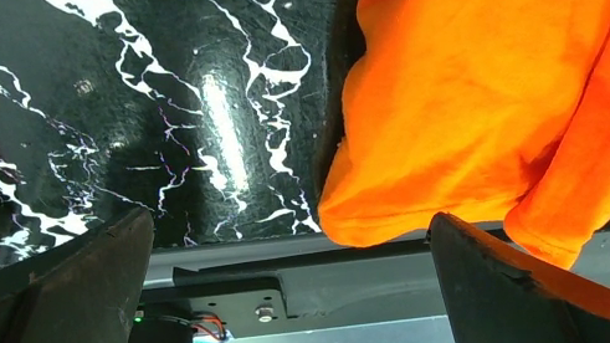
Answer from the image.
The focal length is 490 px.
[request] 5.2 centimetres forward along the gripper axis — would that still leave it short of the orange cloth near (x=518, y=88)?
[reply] Yes.
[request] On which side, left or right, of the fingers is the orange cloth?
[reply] Right.
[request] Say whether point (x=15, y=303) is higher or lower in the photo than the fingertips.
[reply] Lower.
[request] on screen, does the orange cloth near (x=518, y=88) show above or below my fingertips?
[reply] Above.
